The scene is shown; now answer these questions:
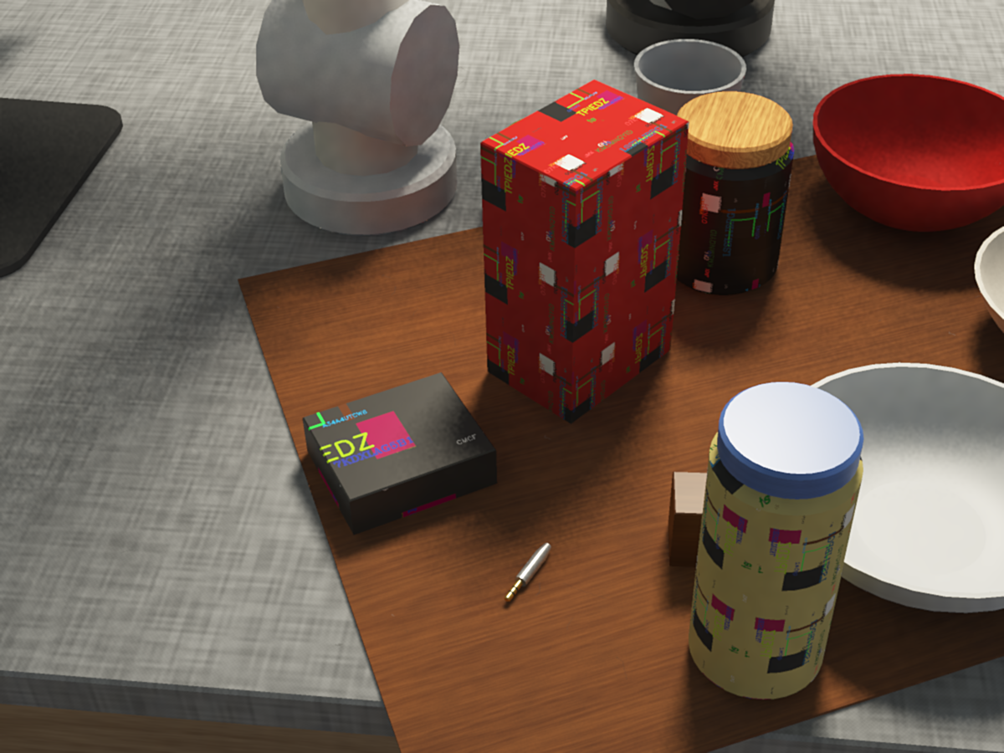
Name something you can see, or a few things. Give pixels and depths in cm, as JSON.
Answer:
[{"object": "box", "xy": [581, 245], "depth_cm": 73.1}]

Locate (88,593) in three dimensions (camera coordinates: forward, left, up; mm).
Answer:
(722, 216, -113)

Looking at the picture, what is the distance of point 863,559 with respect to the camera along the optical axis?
72.2cm

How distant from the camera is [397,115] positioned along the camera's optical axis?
900 millimetres

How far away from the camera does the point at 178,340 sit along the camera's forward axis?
879mm

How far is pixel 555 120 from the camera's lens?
755 millimetres

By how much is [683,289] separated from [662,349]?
7.2cm

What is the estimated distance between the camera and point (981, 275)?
848 millimetres

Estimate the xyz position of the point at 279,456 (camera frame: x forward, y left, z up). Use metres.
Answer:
(0.798, 0.128, -0.046)

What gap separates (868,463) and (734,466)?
0.734ft

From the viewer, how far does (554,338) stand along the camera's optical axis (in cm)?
78.0

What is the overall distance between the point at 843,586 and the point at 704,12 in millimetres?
567

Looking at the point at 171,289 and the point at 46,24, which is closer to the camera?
the point at 171,289

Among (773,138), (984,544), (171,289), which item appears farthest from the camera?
(171,289)

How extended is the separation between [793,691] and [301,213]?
49.4 cm

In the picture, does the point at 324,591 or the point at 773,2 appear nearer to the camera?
the point at 324,591

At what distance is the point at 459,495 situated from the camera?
766 mm

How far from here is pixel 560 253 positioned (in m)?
0.738
